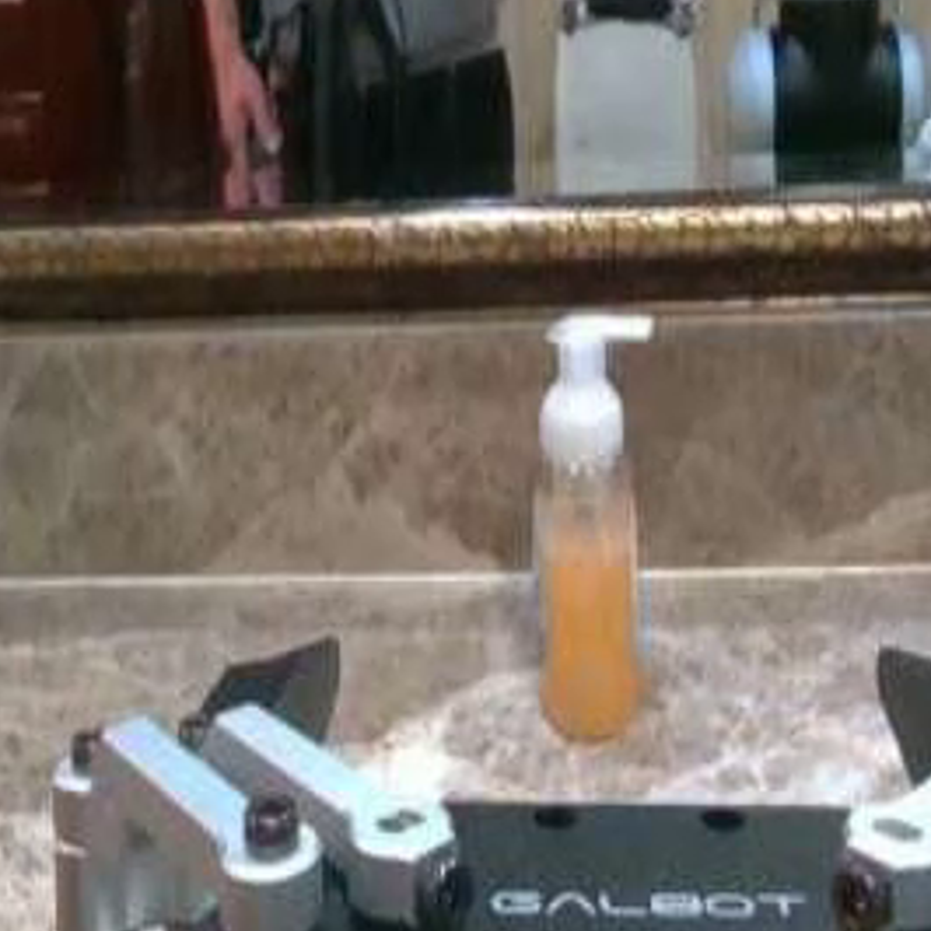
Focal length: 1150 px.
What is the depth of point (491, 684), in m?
0.530
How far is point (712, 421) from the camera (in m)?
0.589
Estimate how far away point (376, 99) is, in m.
1.405
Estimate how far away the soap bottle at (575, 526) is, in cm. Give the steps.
True span ≈ 4.4 cm
Edge pixels: (533, 525), (634, 529)
Span in pixels = √((634 - 533)² + (529 - 525)²) = 101 px
Distance = focal length · true span / span in pixels = 1150 · 4.4 / 101 = 50.1 cm
